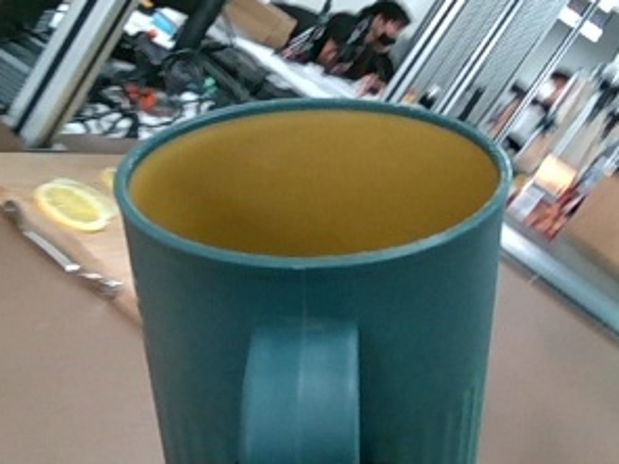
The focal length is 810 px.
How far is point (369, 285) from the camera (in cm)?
12.6
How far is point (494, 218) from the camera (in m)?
0.144
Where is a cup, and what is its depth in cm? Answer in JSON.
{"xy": [316, 237], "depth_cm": 19.5}
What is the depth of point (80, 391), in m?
0.484
